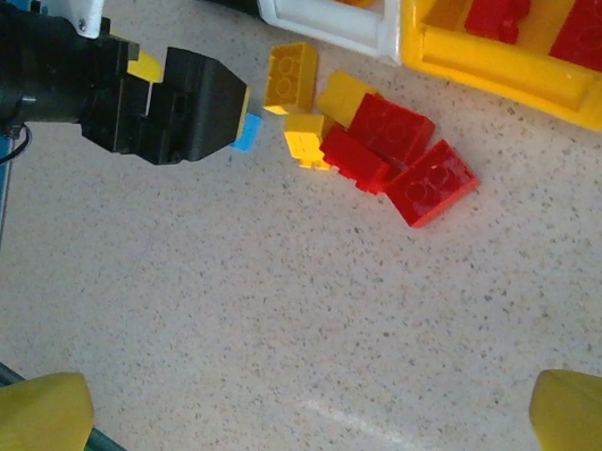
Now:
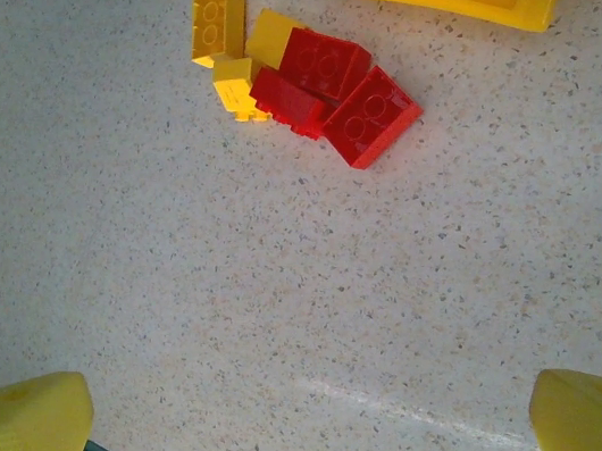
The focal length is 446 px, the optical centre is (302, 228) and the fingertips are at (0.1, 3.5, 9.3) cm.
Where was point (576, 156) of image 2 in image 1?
out of view
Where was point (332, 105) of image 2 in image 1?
[397, 168]
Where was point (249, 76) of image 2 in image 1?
[320, 132]
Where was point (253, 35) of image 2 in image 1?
[324, 91]
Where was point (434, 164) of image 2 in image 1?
[486, 232]
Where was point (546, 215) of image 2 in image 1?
[589, 292]
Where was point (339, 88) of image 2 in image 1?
[405, 153]
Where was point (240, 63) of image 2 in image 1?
[312, 118]
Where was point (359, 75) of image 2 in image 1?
[425, 145]
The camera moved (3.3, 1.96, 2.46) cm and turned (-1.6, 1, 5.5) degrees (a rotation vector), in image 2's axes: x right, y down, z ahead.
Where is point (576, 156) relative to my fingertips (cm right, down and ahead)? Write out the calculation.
Same point in image 1: out of view, so can't triangulate
Depth ≈ 21.2 cm
Right of the camera ≈ 13.2 cm
Down from the camera ≈ -3.5 cm
Offset = (right, down, depth) - fingertips = (13.2, -3.5, 21.2) - (0.1, 3.5, 9.3) = (13.1, -7.0, 11.9) cm
Is that point where the fingertips would close? no
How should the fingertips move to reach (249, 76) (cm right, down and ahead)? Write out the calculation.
Same point in image 1: (320, 132)
Lens distortion: small
Corrected for the turn = (320, 132) rotated by (1.6, -1, -5.5) degrees = (302, 118)
Shift in x = 302 - 249 = 53 px
Pixels from centre = 302 - 302 = 0 px
Depth = (focal length * move right - pixels from centre * move ahead) / shift = (446 * 3.3 - 0 * 2.46) / 53 = (1471.8 - 0) / 53 = 1471.8 / 53 = 27.8 cm
Right of the camera = (x - centre x) * depth / focal length = (249 - 302) * 27.8 / 446 = -3.3 cm
Down from the camera = (y - centre y) * depth / focal length = (76 - 228) * 27.8 / 446 = -9.5 cm
Offset = (right, down, depth) - fingertips = (-3.3, -9.5, 27.8) - (0.1, 3.5, 9.3) = (-3.4, -13.0, 18.5) cm
Is that point where the fingertips would close? no
